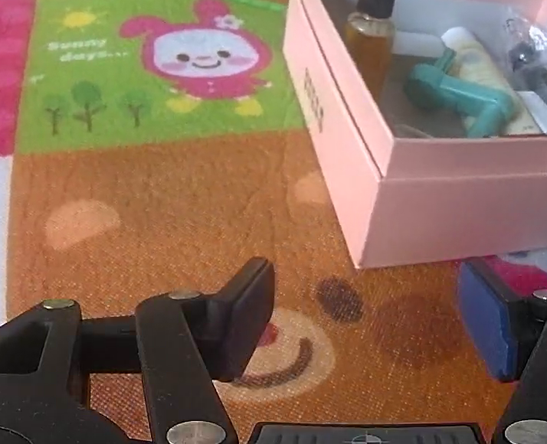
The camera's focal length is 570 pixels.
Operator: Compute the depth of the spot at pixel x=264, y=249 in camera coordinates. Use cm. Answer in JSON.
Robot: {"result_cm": 25.3}
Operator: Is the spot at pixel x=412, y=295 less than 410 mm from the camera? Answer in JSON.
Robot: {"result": true}
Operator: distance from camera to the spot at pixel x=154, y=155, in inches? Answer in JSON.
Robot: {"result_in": 11.5}
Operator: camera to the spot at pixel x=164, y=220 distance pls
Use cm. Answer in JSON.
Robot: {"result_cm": 26.0}
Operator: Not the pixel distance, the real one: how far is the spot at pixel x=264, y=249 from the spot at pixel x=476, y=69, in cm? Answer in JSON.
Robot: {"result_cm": 19.8}
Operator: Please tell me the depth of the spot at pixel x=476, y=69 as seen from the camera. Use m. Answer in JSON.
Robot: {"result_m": 0.346}
